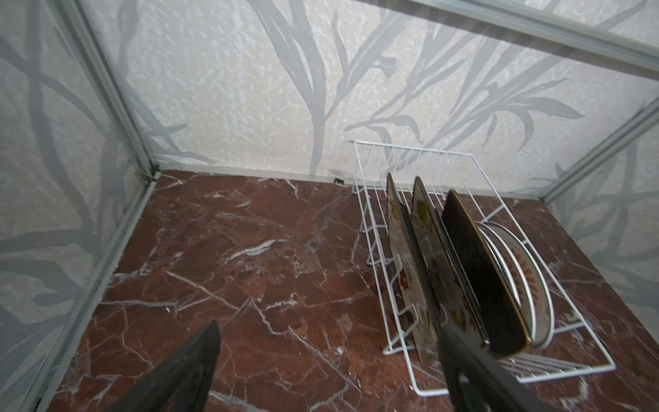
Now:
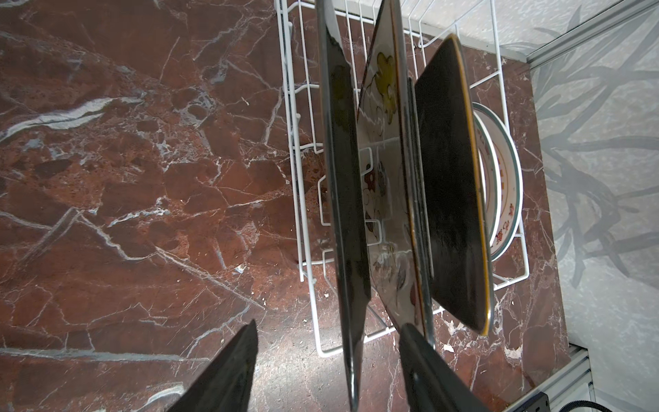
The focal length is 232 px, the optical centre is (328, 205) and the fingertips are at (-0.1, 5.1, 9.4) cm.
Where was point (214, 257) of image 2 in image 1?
[322, 338]
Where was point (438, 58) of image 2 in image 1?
[448, 200]
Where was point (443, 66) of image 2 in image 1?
[451, 202]
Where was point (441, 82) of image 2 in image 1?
[454, 210]
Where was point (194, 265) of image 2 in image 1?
[310, 342]
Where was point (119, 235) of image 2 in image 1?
[270, 316]
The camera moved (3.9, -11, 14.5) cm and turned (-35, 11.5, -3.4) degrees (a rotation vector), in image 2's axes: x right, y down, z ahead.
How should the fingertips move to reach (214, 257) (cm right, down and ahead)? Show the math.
In image 1: (322, 338)
Lens distortion: small, but non-square pixels can throw off triangulation
Depth by eye ≈ 27.6 cm
Right of the camera ≈ -13.7 cm
Down from the camera ≈ 5.8 cm
Offset = (right, down, depth) − fingertips = (-13.7, 5.8, 27.6) − (-0.1, 5.1, 9.4) = (-13.6, 0.7, 18.2) cm
Would closing now pinch that exact spot? no
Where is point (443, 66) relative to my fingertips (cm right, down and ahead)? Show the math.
In image 1: (451, 202)
Lens distortion: small, but non-square pixels can throw off triangulation
Depth by eye ≈ 17.4 cm
Right of the camera ≈ 8.7 cm
Down from the camera ≈ -9.8 cm
Offset = (right, down, depth) − fingertips = (8.7, -9.8, 17.4) − (-0.1, 5.1, 9.4) = (8.8, -14.9, 8.0) cm
Would closing now pinch that exact spot? no
